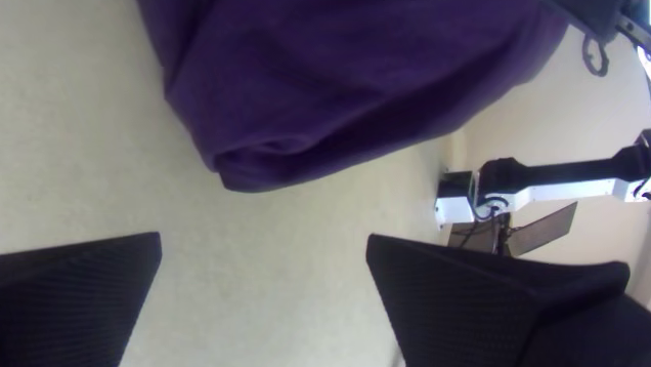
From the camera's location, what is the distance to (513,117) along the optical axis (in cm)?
118.7

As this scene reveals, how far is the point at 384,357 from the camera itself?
401mm

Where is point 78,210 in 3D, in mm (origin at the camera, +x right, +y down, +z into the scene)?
(-116, 16, 138)

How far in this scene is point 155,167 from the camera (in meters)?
0.175

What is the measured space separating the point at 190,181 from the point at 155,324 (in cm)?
8.6

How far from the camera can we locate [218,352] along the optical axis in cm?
20.4

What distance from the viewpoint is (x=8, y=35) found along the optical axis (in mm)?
103

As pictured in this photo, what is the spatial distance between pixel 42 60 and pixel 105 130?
0.164 ft

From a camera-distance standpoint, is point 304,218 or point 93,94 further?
point 304,218

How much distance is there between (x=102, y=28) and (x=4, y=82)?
63 millimetres

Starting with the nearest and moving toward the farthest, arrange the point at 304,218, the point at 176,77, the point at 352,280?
the point at 176,77
the point at 304,218
the point at 352,280

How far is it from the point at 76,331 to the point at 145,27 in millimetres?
174

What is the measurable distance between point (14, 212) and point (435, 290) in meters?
0.164

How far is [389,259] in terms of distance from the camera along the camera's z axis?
9.5 centimetres

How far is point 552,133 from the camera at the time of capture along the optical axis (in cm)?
111.0

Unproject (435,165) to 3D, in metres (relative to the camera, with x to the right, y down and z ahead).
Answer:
(0.184, -0.027, 0.567)

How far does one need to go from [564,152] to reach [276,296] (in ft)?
4.178

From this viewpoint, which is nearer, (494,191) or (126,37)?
(126,37)

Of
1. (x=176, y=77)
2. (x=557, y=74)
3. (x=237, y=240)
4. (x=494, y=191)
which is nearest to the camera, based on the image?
(x=176, y=77)

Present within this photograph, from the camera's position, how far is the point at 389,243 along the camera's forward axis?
0.315 feet

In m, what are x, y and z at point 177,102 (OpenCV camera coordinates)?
(-0.078, -0.043, 0.173)

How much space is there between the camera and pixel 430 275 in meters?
0.077
